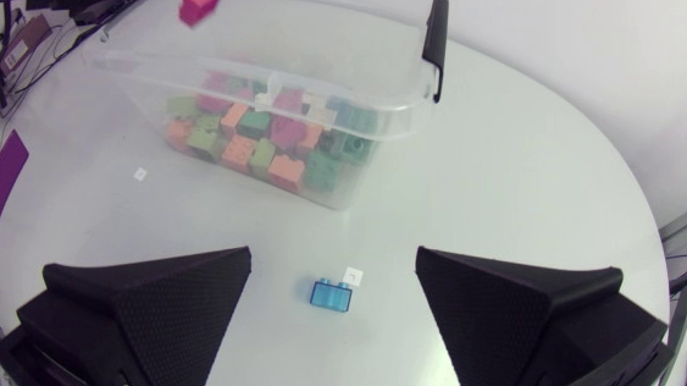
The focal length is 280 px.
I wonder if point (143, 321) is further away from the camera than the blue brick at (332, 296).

No

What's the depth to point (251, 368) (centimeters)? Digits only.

20.6

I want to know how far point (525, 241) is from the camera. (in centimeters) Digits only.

27.7

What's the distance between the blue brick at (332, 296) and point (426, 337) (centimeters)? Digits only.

10.4

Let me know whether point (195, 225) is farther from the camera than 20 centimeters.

Yes

